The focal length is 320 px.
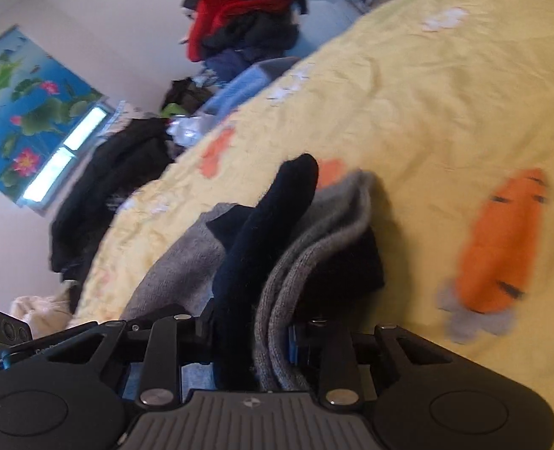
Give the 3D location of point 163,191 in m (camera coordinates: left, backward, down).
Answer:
(0.266, -0.705, -0.080)

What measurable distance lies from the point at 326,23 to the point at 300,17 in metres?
0.151

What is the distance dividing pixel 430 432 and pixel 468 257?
4.61 inches

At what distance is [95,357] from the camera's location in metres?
0.064

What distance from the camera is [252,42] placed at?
139.6 centimetres

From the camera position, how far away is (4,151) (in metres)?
1.634

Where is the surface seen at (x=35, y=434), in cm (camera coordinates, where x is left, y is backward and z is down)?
(4.1, -3.3, 3.7)

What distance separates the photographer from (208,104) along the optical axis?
0.919 m

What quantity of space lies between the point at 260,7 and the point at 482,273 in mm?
1701

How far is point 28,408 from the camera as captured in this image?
0.038 metres

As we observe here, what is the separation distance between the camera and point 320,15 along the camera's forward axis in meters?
1.374

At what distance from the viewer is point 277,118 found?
44.8 centimetres

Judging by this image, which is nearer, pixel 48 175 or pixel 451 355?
pixel 451 355

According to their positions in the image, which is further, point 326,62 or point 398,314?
point 326,62

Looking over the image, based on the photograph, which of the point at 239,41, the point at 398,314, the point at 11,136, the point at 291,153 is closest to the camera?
the point at 398,314

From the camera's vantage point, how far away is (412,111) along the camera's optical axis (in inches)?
9.37

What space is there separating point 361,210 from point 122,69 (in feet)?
10.181

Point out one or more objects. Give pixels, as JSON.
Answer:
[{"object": "sweater", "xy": [296, 245]}]
